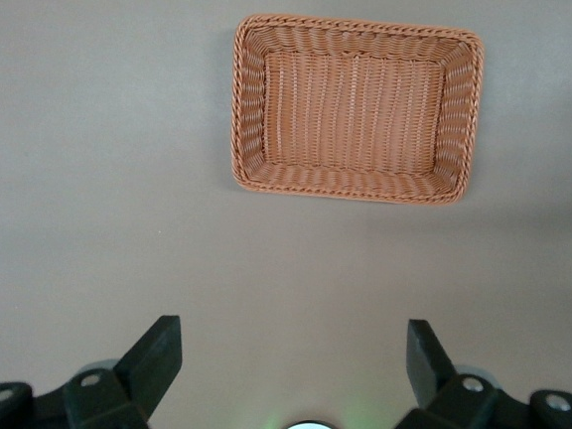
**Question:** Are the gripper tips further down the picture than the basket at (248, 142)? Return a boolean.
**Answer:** true

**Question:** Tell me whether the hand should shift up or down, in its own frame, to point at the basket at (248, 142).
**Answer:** up

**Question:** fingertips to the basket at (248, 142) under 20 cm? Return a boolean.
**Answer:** false

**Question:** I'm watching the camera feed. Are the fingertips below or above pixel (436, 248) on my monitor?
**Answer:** below

